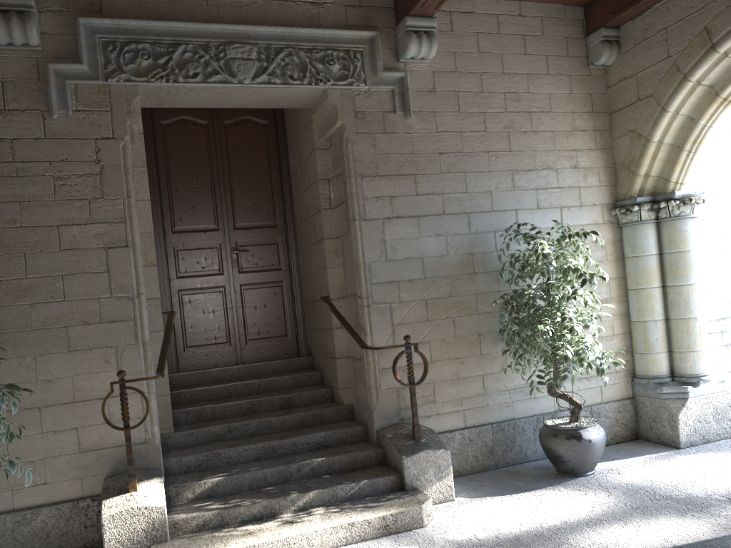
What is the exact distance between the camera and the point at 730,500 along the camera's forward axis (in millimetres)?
3253

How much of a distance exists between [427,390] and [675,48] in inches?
106

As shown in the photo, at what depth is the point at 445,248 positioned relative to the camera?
4.15 metres

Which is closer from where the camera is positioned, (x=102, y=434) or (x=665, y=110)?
(x=102, y=434)

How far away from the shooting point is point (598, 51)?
4443 mm

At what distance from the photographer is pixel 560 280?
384cm

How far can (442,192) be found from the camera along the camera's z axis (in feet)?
13.6

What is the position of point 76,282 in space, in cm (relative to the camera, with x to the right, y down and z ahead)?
(-156, -11, 342)

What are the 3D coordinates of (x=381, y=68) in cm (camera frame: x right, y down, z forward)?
(10, -148, 398)

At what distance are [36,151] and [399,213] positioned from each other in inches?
82.5

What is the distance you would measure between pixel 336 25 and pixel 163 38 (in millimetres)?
1058

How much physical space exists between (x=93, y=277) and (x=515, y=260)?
2.47 m

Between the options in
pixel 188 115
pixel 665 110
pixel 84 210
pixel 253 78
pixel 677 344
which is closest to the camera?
pixel 84 210

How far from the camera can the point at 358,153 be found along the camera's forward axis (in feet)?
13.0

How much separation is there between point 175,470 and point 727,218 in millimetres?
4464

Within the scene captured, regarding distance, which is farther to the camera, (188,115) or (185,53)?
(188,115)

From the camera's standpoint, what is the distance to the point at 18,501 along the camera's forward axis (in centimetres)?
330

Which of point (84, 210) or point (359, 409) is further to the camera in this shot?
point (359, 409)

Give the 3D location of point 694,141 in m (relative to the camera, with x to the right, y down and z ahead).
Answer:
(2.17, -1.07, 4.18)

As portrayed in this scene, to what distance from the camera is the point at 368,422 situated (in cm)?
405

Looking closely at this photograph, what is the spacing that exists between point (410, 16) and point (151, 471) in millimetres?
3087

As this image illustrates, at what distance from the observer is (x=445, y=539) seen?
10.2 ft

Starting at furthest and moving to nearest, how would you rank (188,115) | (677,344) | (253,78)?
(188,115) → (677,344) → (253,78)
